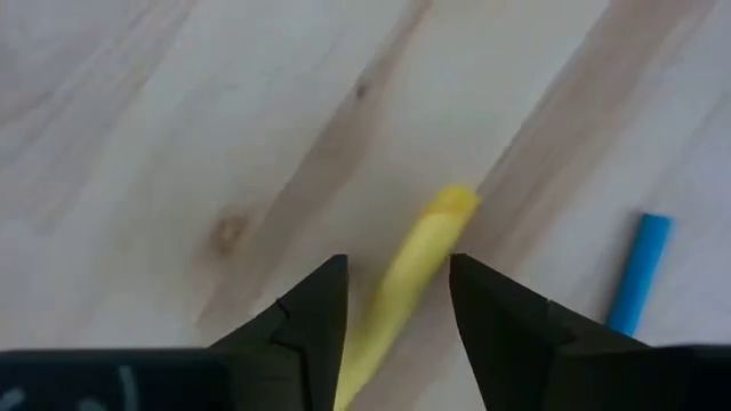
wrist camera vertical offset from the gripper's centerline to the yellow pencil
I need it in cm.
down: 0.1 centimetres
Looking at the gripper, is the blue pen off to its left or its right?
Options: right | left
right
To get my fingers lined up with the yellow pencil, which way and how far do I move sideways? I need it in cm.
right: 0.4 centimetres
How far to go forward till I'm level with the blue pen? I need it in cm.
1.2 centimetres
